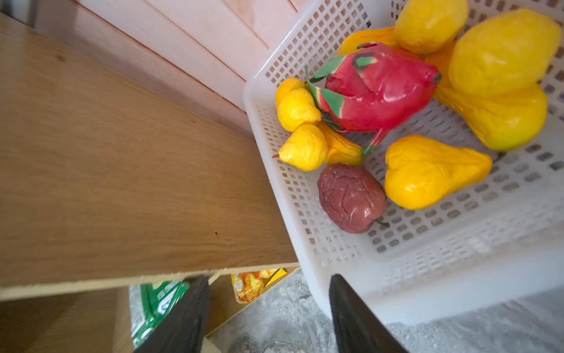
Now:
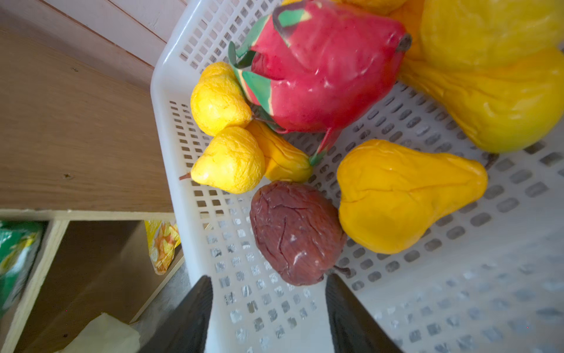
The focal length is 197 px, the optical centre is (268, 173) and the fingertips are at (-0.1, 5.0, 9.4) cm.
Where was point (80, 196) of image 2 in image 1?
[227, 253]
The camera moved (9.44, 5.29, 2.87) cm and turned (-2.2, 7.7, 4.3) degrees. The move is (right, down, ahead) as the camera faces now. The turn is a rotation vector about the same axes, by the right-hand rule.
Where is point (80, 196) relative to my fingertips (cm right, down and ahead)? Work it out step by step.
In image 1: (227, 253)
Lens distortion: small
Corrected for the turn = (227, 253) rotated by (2.2, -7.7, -4.3) degrees = (205, 251)
Disparity in x = 205 − 80 = 125 px
Pixels from centre = 205 − 268 = -63 px
Depth = (focal length × move right − pixels from centre × move ahead) ÷ disparity = (197 × 9.44 − (-63) × 2.87) ÷ 125 = (1859.68 − (-180.81)) ÷ 125 = 2040.49 ÷ 125 = 16.3 cm
Right of the camera = (x − centre x) × depth ÷ focal length = (80 − 268) × 16.3 ÷ 197 = -15.6 cm
Down from the camera = (y − centre y) × depth ÷ focal length = (196 − 173) × 16.3 ÷ 197 = 1.9 cm
From the fingertips = (right, down, depth) − fingertips = (-15.6, 1.9, 16.3) − (-0.1, 5.0, 9.4) = (-15.5, -3.1, 6.9) cm
If I closed now, would that point be between the fingertips? no
